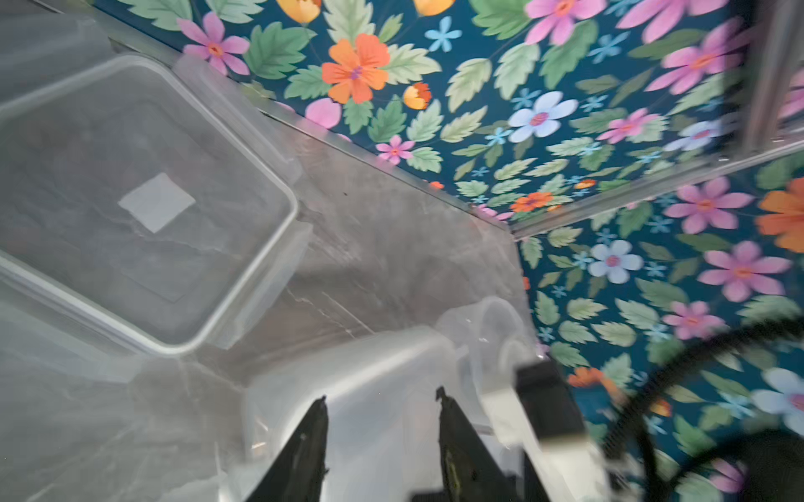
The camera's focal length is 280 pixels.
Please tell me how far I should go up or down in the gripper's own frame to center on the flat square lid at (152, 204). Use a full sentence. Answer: The TCP, moving up or down in the tool frame to center on the flat square lid at (152, 204), needs to go 0.9 inches up.
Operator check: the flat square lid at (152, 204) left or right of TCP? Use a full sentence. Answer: To reach the flat square lid at (152, 204), the hand has to go left.
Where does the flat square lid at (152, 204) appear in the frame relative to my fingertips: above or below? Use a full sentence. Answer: In the frame, the flat square lid at (152, 204) is above the fingertips.
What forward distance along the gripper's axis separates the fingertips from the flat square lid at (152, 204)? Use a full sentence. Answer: Counting only the direction the gripper points, the flat square lid at (152, 204) is ahead of the jaw tips by 5.5 inches.
